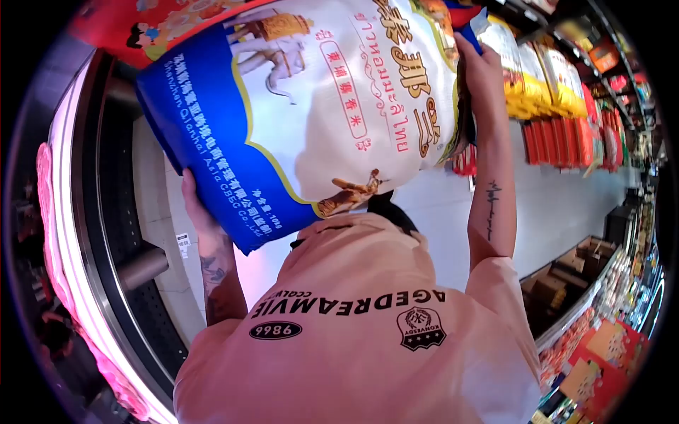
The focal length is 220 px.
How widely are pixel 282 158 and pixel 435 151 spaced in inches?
7.68

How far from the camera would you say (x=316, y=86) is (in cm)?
17.4

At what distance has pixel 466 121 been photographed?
25.9 centimetres

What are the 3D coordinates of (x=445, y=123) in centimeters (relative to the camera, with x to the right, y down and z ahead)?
(13.3, -11.9, 24.0)

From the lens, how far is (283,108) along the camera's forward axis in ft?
0.579

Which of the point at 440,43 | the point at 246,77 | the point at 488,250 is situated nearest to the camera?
the point at 246,77

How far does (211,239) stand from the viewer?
0.264 metres

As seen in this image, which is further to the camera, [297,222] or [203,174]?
[297,222]

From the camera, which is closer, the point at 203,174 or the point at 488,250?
the point at 203,174

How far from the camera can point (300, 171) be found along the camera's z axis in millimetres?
215

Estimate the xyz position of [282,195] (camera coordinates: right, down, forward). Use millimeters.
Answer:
(-63, -22, 226)

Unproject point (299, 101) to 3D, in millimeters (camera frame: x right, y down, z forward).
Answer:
(-38, -105, 176)

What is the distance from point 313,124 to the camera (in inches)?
7.61

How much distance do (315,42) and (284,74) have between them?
0.045 metres

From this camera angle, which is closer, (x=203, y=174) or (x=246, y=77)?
(x=246, y=77)

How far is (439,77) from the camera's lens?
206 millimetres

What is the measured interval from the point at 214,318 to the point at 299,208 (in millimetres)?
258

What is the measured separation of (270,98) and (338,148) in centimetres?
8.5

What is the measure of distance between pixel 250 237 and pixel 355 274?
0.145 metres

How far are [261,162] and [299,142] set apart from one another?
0.043 metres

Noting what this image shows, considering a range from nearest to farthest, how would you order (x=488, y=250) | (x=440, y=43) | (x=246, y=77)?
(x=246, y=77) → (x=440, y=43) → (x=488, y=250)

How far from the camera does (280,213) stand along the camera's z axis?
0.798ft

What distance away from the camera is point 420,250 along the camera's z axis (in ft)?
1.505
